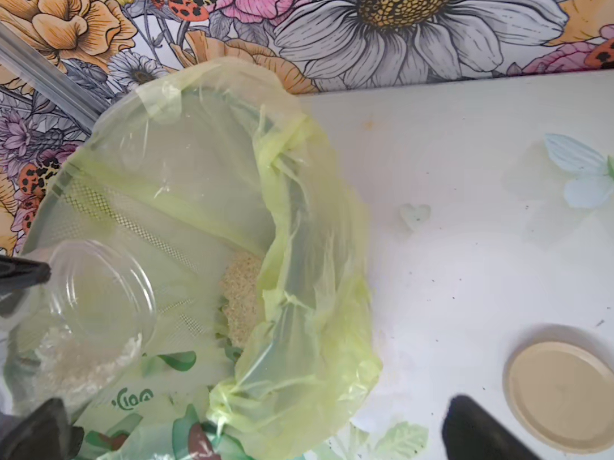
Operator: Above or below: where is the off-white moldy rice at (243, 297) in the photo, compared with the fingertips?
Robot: Above.
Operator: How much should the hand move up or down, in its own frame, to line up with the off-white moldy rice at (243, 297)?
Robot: Down by 20.4 cm.
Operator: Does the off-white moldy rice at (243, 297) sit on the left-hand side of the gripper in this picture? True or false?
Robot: True.
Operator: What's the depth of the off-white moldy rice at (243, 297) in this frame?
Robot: Approximately 43.5 cm.
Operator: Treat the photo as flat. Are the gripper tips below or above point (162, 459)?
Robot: Above.
